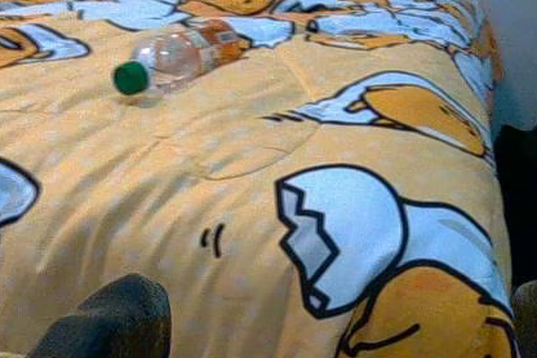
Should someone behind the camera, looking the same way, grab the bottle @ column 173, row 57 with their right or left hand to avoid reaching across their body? Left.
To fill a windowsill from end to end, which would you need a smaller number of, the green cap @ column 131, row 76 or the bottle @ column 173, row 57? The bottle.
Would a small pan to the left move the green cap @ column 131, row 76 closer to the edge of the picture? No.
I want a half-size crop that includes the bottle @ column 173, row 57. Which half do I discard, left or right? Right.
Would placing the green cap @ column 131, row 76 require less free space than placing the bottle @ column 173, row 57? Yes.
